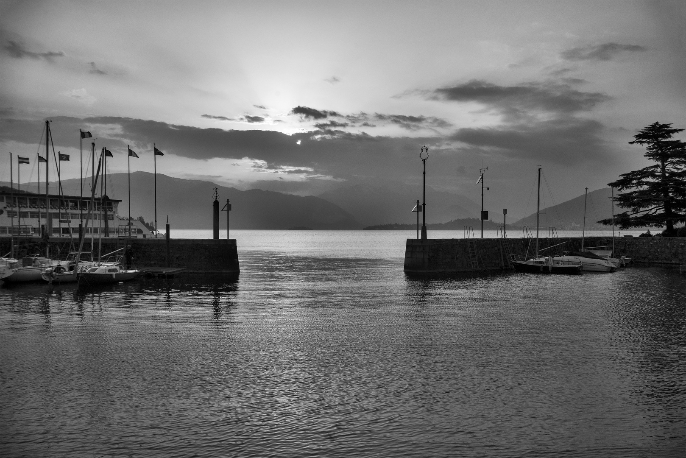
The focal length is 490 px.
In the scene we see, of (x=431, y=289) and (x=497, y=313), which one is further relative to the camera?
(x=431, y=289)

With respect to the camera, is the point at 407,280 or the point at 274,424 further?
the point at 407,280

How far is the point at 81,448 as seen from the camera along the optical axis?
9203 mm

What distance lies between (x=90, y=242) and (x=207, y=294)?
81.9 feet

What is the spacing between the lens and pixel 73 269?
3950 centimetres

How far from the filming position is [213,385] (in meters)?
12.8

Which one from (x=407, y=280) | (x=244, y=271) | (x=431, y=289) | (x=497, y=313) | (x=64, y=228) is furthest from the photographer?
(x=64, y=228)

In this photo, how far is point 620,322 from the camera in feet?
72.6

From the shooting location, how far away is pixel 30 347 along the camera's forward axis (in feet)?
56.3

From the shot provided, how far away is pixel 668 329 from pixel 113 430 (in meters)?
21.1

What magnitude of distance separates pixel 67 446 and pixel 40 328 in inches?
557

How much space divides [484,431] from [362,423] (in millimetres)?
2509

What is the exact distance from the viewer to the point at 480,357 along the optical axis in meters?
15.7

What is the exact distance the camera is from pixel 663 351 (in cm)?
1644

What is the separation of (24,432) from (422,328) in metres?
14.9

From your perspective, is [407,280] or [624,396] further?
[407,280]

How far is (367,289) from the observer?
123ft

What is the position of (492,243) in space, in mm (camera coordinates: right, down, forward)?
(16359, 1550, 53094)

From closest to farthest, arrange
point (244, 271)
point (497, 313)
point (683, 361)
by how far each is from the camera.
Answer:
point (683, 361) → point (497, 313) → point (244, 271)

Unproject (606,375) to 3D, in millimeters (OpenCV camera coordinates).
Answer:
(7389, 4120, 13641)

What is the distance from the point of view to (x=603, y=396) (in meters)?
11.9

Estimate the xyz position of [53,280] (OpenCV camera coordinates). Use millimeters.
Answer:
(-22955, 4047, 38531)

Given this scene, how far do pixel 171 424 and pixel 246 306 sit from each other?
17.7 meters
